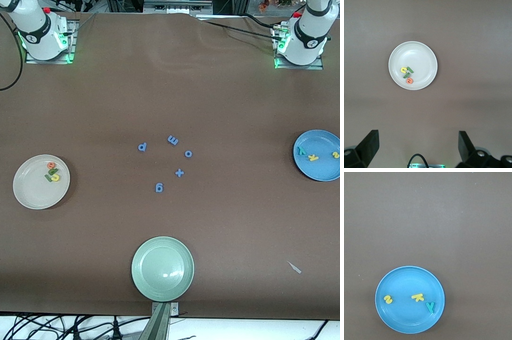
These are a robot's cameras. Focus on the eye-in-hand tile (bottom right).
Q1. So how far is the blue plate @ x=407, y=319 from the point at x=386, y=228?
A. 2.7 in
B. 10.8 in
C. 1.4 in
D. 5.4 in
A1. B.

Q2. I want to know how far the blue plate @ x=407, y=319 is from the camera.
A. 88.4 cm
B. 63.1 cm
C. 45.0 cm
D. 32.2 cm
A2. B.

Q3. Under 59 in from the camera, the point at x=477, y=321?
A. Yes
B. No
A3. A.

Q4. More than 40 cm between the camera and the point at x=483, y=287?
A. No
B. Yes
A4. B.

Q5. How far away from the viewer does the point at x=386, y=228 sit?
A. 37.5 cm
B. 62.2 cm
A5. B.

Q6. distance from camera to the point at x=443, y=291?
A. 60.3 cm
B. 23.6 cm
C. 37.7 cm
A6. A.

